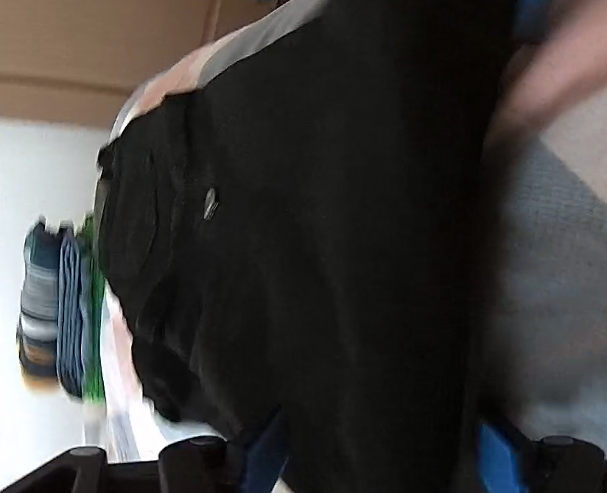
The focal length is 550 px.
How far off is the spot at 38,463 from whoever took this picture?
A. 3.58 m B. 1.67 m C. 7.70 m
B. 1.67 m
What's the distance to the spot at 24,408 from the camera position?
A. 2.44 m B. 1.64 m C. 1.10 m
B. 1.64 m
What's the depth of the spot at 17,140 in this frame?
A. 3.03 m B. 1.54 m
B. 1.54 m
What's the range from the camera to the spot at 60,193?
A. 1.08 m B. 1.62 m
B. 1.62 m
